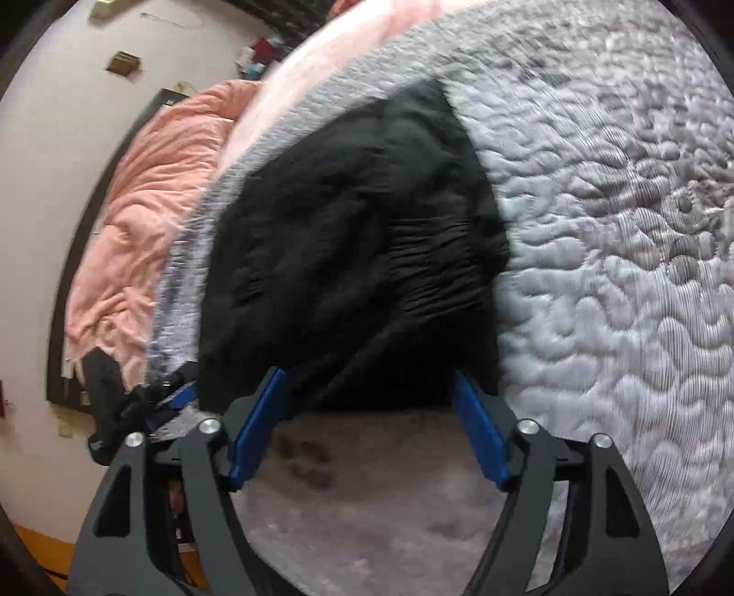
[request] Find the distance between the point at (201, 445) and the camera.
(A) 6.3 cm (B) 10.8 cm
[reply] A
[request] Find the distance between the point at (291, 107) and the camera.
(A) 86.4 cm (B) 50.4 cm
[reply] B
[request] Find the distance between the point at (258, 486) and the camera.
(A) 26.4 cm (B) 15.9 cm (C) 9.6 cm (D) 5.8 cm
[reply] A
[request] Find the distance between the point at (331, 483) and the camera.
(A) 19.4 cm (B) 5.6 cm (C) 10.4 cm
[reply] A
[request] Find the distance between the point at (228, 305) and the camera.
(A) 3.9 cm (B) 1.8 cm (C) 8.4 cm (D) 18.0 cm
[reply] D
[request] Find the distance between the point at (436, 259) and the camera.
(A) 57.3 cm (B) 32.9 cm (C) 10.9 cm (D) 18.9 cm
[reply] C
